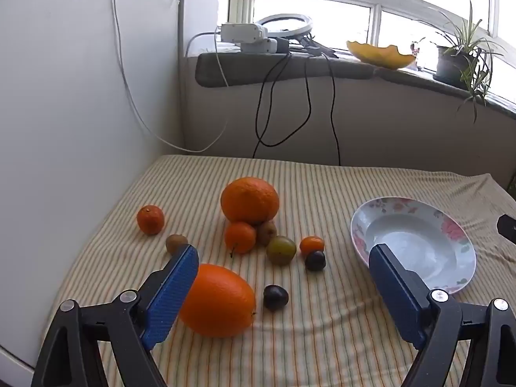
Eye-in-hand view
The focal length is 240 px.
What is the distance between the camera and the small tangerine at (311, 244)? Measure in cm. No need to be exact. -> 27 centimetres.
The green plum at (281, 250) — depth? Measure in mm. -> It's about 252 millimetres away.
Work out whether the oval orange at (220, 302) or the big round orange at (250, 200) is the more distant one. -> The big round orange is deeper.
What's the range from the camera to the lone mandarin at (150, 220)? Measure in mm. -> 269 millimetres or so.
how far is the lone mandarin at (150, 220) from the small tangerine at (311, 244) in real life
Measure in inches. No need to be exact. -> Straight line: 8 inches.
